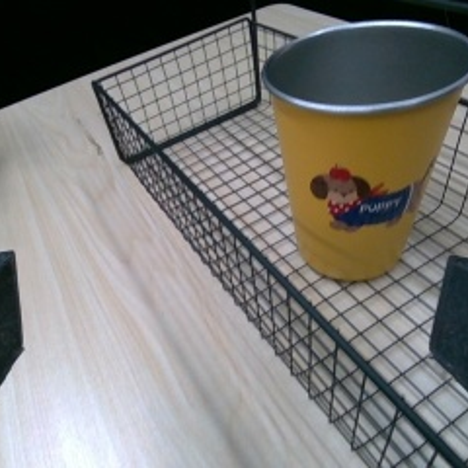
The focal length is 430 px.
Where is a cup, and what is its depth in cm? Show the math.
Location: (363, 158)
Edge pixels: (271, 104), (429, 170)
Size in pixels = √((429 - 271)² + (170 - 104)²) = 171 px
Physical size ≈ 7.4 cm
Distance from the camera = focal length × physical size / size in pixels = 430 × 7.4 / 171 = 18.6 cm
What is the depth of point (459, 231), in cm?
24.8
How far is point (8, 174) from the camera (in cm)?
40.6
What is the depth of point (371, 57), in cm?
21.4
